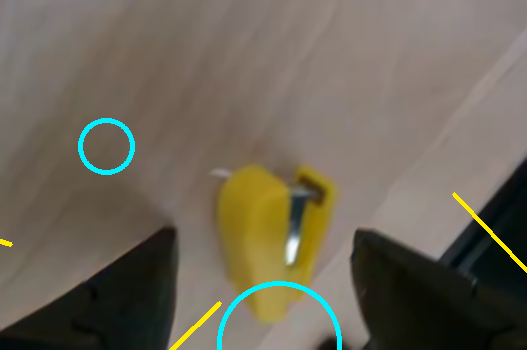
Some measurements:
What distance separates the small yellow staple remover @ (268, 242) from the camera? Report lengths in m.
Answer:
0.101 m
